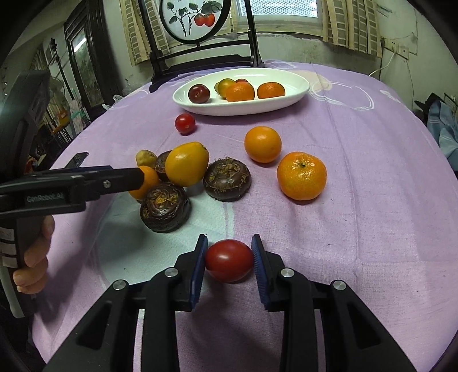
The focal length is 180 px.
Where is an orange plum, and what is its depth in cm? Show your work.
Location: (187, 164)
Endpoints: (177, 185), (195, 141)
Size in pixels = √((195 − 177)² + (185 − 141)²) = 48 px
Actual size ≈ 4.0 cm
Distance from the camera = focal length × actual size ÷ size in pixels = 180 × 4.0 ÷ 48 = 15.0 cm
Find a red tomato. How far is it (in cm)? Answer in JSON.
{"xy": [229, 260], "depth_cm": 9.8}
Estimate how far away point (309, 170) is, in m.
0.126
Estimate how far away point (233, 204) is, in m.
0.152
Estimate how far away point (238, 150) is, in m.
0.196
